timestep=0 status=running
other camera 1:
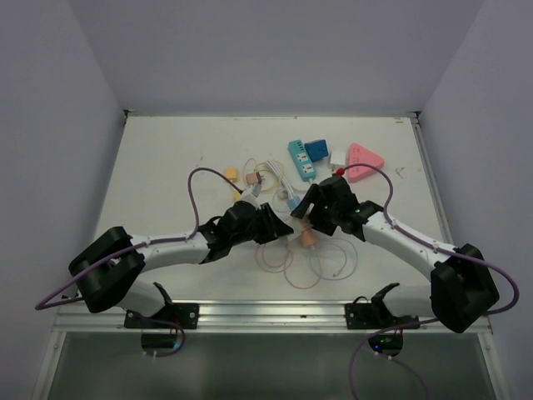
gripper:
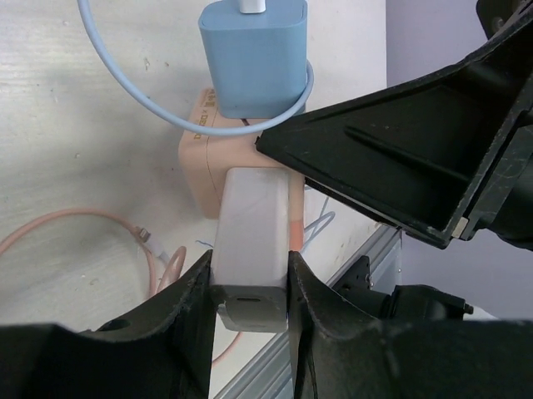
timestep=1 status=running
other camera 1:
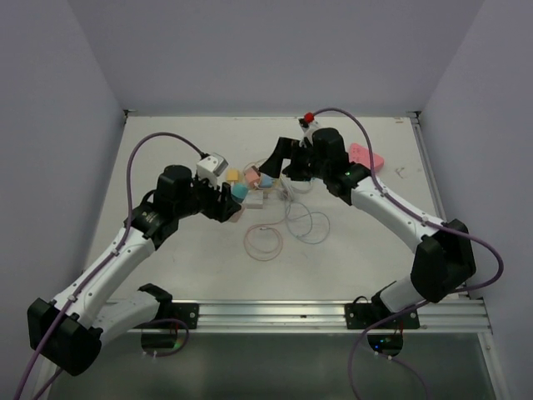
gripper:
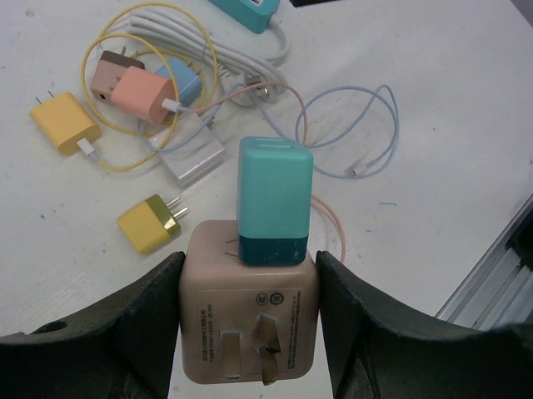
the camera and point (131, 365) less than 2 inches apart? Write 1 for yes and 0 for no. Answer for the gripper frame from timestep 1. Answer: 0
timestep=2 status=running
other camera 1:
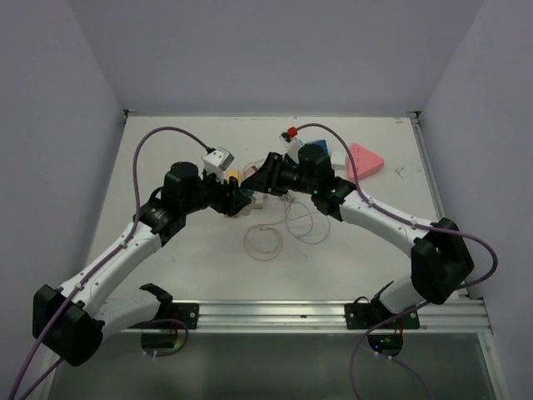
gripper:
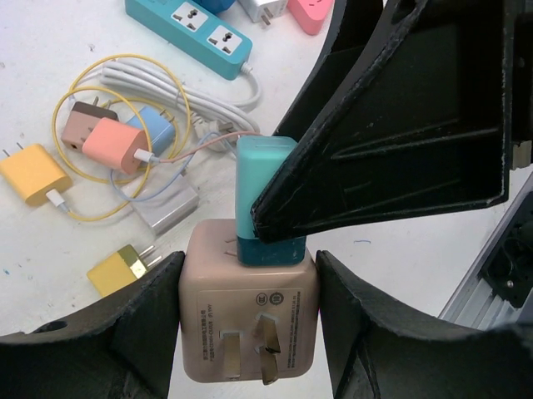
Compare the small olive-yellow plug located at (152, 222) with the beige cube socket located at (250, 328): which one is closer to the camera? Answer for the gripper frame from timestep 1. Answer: the beige cube socket
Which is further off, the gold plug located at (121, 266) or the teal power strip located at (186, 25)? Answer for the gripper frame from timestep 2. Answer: the teal power strip
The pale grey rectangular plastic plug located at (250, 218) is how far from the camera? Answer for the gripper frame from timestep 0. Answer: 5.1 inches
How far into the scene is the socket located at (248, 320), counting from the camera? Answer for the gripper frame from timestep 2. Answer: 4.9 inches
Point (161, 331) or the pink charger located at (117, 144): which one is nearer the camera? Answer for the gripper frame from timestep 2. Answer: point (161, 331)
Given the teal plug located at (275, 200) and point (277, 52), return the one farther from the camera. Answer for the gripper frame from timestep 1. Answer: point (277, 52)
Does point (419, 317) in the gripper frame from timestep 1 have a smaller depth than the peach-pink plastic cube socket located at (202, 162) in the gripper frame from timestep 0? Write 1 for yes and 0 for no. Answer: 1
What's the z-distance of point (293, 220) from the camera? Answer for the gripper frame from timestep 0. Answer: 6.0 inches
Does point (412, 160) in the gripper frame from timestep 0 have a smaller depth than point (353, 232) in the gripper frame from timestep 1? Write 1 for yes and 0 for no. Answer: 1
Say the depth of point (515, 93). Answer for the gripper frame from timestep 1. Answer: 19.5 inches
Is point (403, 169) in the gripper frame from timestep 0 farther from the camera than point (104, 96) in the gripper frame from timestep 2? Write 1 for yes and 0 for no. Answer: 0
